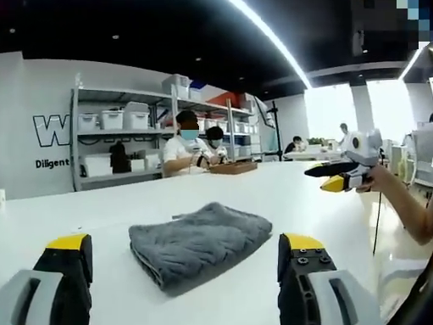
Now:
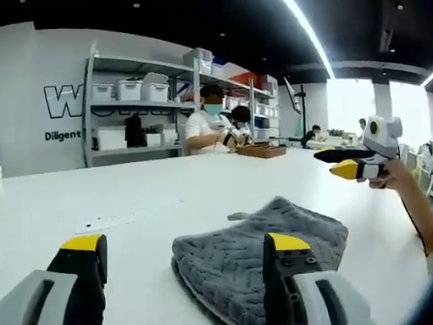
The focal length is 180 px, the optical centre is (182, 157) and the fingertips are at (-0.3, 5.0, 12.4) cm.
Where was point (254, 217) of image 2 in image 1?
[190, 215]
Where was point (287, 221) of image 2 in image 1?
[215, 218]
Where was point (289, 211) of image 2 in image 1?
[219, 211]
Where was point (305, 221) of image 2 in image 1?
[229, 217]
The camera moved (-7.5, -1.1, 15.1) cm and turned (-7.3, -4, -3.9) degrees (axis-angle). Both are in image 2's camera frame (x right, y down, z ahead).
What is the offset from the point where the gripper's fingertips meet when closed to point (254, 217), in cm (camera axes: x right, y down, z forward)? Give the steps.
Match in image 1: (190, 215)
Lens distortion: too large to triangulate
Depth ≈ 26.1 cm
Right of the camera ≈ 11.6 cm
Down from the camera ≈ 9.6 cm
From the fingertips = (right, down, depth) − fingertips = (11.6, 9.6, 26.1) − (-0.3, 5.0, 12.4) = (11.9, 4.6, 13.7) cm
Between the fingers? no
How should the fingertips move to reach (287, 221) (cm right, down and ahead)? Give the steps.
Match in image 1: (215, 218)
Lens distortion: too large to triangulate
Depth ≈ 23.8 cm
Right of the camera ≈ 16.8 cm
Down from the camera ≈ 10.2 cm
From the fingertips = (right, down, depth) − fingertips = (16.8, 10.2, 23.8) − (-0.3, 5.0, 12.4) = (17.1, 5.2, 11.4) cm
Between the fingers? no
